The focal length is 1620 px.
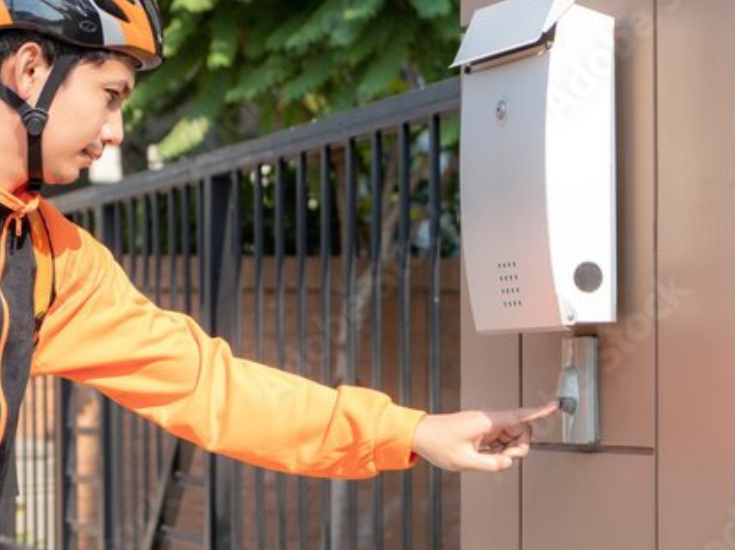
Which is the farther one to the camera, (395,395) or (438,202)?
(395,395)

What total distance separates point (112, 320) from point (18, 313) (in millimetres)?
249

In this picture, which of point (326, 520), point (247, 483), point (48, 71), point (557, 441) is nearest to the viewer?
point (48, 71)

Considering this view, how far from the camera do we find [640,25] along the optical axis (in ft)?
8.61

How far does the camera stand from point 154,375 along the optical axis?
2.72m

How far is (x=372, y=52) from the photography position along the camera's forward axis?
23.6 ft

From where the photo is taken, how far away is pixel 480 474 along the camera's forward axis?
3020mm

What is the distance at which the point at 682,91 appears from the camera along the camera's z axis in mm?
2534

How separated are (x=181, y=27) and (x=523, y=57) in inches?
192

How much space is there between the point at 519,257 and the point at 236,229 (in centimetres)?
256

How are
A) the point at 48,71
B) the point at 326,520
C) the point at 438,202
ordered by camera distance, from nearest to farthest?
the point at 48,71
the point at 438,202
the point at 326,520

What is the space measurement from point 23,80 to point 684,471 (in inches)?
45.2

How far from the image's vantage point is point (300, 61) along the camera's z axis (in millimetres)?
7335

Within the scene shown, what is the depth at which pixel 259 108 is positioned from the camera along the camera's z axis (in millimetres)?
8080

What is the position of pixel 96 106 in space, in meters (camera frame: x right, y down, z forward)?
(-0.40, -0.25, 2.39)

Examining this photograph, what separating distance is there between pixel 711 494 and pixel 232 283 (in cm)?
287

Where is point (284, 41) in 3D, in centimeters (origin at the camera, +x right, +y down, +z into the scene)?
(-37, -102, 716)

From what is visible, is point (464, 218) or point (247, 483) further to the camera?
point (247, 483)

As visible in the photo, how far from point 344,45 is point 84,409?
192 centimetres

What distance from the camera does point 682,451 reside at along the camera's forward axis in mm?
2511

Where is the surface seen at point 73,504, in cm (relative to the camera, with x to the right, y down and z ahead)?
(-113, 89, 614)

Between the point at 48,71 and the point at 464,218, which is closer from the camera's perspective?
the point at 48,71

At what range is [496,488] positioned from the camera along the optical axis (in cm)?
298
